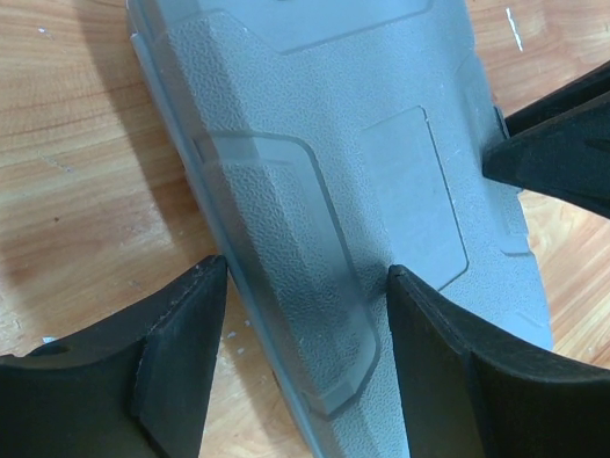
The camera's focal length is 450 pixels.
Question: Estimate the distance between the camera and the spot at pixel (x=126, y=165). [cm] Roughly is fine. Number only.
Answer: 15

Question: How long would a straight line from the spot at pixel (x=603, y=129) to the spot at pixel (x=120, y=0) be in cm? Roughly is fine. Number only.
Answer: 17

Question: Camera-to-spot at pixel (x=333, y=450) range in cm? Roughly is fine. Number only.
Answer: 15

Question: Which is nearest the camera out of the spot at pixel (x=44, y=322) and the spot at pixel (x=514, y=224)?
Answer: spot at pixel (x=44, y=322)

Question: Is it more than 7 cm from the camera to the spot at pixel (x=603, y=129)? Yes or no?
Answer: yes

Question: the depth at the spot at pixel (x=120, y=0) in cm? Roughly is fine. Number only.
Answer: 15

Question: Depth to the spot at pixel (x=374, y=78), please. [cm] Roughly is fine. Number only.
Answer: 14

